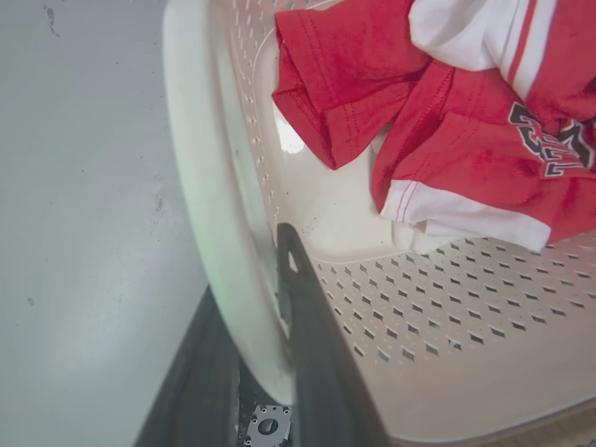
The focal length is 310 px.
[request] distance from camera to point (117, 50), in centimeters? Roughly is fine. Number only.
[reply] 41
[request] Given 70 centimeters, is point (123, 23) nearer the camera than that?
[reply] Yes
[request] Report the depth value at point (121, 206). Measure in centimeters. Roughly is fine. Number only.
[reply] 45
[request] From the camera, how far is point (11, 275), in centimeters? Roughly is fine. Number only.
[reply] 44
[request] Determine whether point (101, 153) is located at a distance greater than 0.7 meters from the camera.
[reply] No
